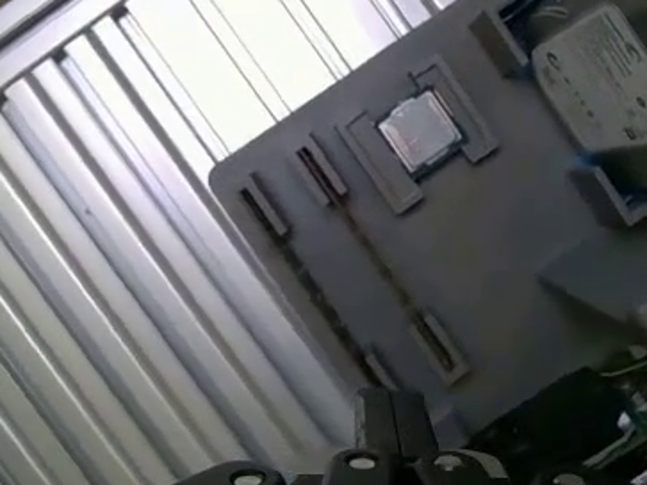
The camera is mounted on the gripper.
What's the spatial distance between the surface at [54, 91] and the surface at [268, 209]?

Roughly 136 millimetres.

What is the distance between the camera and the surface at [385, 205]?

Roughly 369 millimetres.

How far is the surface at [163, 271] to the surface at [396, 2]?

Roughly 191 millimetres.

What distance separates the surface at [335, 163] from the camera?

Roughly 363 millimetres.

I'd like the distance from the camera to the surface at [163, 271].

Roughly 383 millimetres.

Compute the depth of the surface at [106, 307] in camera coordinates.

Roughly 385 millimetres.

